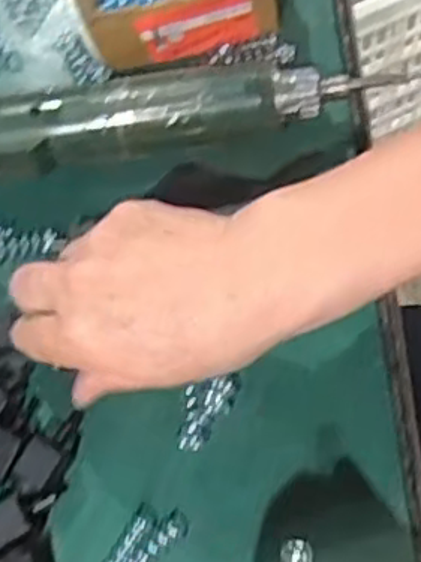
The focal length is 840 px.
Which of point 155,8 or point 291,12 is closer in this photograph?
point 155,8

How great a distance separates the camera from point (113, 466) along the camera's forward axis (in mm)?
414

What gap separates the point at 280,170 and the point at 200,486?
0.172m

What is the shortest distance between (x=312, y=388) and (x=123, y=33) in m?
0.212

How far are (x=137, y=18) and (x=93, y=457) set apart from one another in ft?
0.737

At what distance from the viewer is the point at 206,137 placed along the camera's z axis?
43.7 centimetres

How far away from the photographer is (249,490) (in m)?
0.404

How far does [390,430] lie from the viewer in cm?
39.9

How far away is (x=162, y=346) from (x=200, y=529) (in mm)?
105

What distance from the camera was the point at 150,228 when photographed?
1.171ft

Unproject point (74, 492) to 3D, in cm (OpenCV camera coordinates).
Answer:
(-6.5, 10.1, 41.2)

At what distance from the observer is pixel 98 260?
35.0cm

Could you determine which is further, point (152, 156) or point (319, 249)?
point (152, 156)

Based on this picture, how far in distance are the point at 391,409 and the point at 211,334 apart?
11.1 centimetres

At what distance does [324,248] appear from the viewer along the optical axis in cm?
34.1

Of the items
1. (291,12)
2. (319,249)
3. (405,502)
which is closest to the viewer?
(319,249)

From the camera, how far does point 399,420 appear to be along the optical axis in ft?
1.307

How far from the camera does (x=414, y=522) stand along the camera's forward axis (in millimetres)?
383

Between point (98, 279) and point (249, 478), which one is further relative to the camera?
point (249, 478)

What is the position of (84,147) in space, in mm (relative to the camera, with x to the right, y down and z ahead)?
(-65, -69, 440)

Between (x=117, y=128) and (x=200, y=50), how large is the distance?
0.079m

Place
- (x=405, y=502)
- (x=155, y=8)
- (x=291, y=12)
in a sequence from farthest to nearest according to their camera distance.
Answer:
(x=291, y=12) → (x=155, y=8) → (x=405, y=502)

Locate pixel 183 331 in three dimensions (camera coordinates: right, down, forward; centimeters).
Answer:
(-1.1, 2.1, 34.4)
